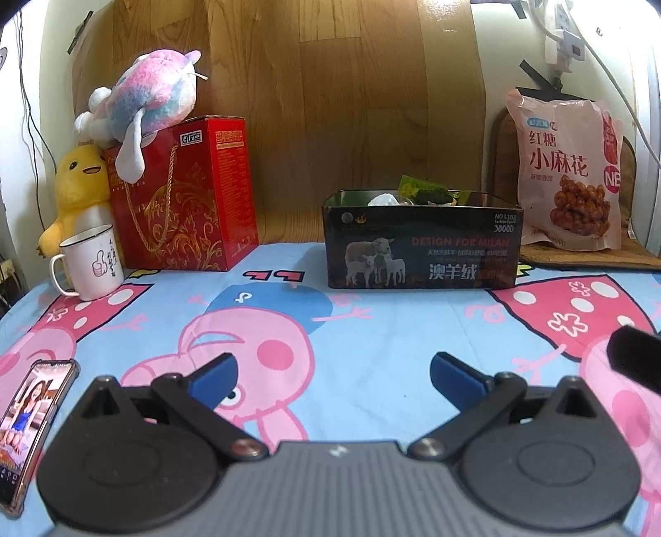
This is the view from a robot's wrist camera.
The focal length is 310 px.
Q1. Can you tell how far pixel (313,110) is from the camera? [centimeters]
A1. 38.1

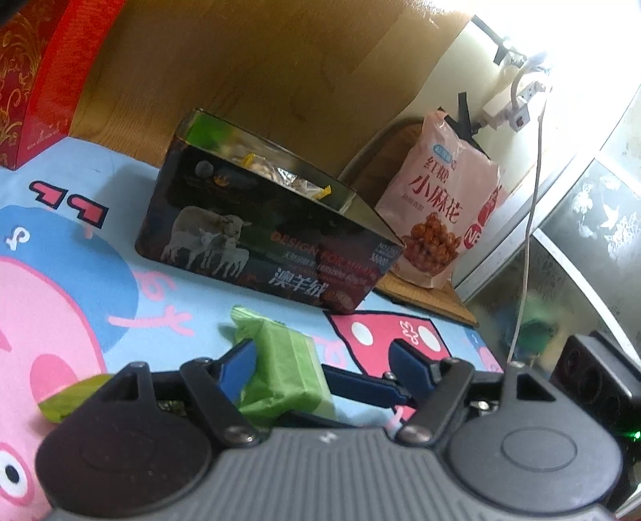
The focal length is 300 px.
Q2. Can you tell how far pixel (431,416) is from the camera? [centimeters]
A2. 6.4

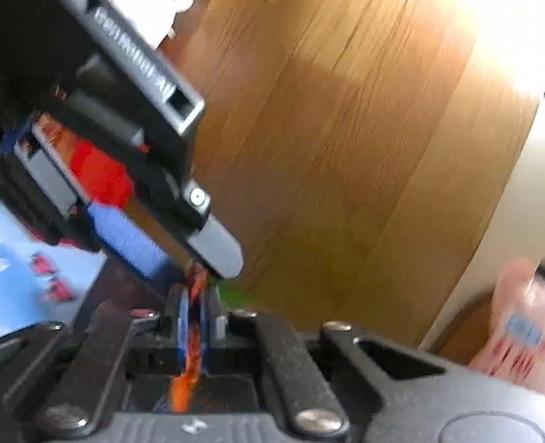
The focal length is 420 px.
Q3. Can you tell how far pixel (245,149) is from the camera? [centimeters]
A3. 46.0

